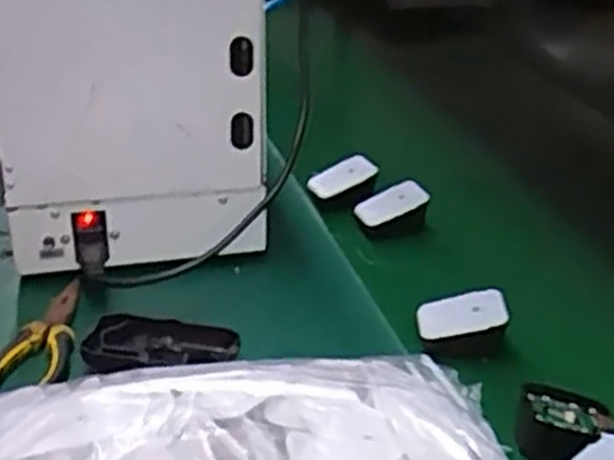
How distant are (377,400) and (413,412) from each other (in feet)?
0.077

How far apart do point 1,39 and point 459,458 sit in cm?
45.2

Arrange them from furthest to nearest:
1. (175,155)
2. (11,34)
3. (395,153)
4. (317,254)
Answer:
(395,153) > (317,254) > (175,155) > (11,34)

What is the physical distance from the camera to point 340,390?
519 mm

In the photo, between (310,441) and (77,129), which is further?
(77,129)

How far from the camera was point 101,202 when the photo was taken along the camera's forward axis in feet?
2.400

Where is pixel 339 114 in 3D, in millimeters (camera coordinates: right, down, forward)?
(77, -273, 1986)

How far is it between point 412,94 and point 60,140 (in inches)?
49.53

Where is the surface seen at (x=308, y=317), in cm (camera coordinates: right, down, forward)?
(0.1, 7.4, 72.2)

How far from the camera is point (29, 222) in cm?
72.6

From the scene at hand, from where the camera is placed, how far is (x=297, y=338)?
711mm

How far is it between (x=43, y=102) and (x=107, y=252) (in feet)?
0.466

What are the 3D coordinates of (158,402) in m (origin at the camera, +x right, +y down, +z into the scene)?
(-0.087, 0.101, 0.511)

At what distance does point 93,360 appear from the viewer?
629mm

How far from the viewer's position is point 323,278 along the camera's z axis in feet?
2.482

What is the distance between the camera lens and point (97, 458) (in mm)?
476

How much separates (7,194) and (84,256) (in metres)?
0.085

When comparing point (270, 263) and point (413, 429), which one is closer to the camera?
point (413, 429)

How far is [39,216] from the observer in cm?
72.6

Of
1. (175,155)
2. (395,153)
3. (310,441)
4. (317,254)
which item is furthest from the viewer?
(395,153)

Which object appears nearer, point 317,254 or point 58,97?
point 58,97

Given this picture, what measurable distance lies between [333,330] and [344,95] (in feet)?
4.319

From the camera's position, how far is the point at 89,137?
2.318 feet
